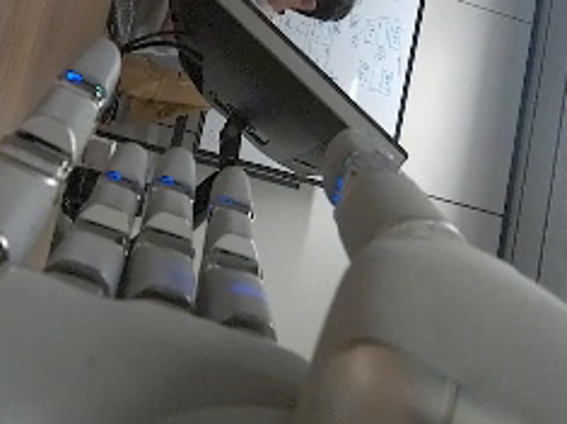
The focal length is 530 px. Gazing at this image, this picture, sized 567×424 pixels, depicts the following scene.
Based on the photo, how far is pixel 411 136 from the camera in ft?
7.735

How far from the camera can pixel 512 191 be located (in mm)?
2437

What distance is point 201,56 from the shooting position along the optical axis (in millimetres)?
777

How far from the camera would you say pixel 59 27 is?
360 mm

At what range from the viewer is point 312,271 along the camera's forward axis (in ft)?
7.645

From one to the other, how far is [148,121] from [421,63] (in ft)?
4.054

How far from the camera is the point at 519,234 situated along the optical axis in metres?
2.324

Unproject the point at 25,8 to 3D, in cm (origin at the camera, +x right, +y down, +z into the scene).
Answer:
(-14.8, -10.8, 29.4)

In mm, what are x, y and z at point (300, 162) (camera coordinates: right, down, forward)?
(26, -78, 880)

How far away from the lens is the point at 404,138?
2.357m

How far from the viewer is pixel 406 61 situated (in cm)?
213.7

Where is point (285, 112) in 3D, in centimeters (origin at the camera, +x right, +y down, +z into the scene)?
(0.2, -12.9, 72.9)

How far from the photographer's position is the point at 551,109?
2.288 m
